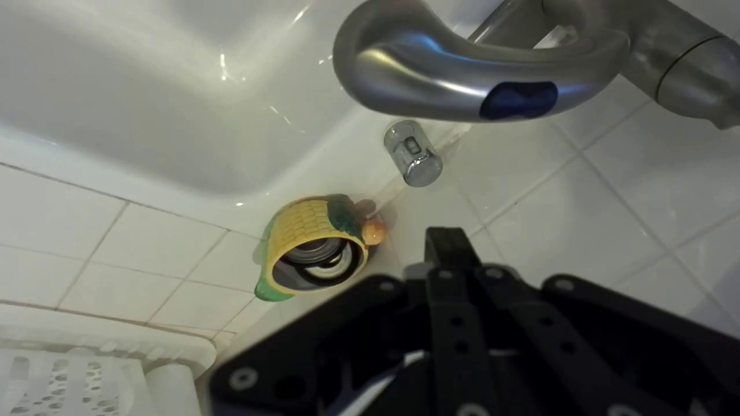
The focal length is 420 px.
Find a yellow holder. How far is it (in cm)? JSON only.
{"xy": [301, 225], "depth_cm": 44.9}
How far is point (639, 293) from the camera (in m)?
0.316
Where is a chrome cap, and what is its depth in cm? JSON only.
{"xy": [413, 153], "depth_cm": 41.3}
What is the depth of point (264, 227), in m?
0.505
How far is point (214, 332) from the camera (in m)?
0.654
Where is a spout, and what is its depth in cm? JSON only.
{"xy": [428, 74], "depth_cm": 17.7}
